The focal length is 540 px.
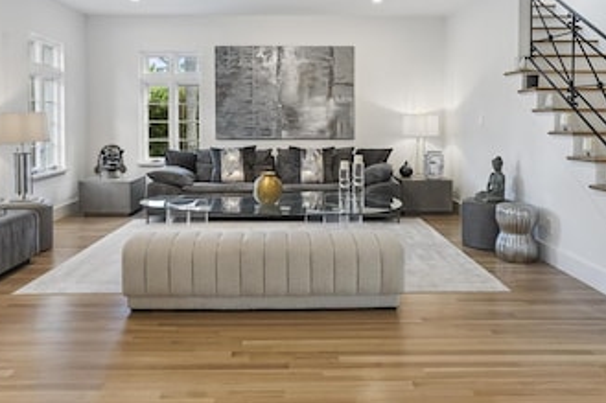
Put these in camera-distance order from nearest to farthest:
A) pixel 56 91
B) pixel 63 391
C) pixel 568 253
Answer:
1. pixel 63 391
2. pixel 568 253
3. pixel 56 91

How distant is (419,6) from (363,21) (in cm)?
104

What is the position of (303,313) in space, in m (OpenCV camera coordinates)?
(0.00, 0.74, 3.77)

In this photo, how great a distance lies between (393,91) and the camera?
25.9ft

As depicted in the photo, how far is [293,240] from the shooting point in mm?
3741

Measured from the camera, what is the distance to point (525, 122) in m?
5.28

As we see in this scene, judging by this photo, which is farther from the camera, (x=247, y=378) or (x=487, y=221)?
(x=487, y=221)

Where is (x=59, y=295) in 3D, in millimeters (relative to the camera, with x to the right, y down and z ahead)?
(-1808, 676, 4107)

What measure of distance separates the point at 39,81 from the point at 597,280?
20.7 feet

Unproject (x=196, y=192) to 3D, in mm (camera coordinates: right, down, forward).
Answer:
(-1389, -144, 6999)

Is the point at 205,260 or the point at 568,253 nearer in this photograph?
the point at 205,260

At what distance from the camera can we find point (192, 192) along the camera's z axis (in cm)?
699

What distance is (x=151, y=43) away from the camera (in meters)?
7.71

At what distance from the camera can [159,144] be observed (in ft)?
26.5

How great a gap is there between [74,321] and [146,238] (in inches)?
26.5

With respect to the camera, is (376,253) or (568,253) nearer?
(376,253)

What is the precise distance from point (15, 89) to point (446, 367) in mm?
5206

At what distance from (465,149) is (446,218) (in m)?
0.96

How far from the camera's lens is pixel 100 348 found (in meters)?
3.19

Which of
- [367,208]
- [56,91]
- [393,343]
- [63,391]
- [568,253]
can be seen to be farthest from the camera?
[56,91]

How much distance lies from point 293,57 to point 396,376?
19.0 ft

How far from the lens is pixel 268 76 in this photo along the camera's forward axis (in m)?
7.81

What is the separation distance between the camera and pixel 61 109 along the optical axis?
7.05 metres
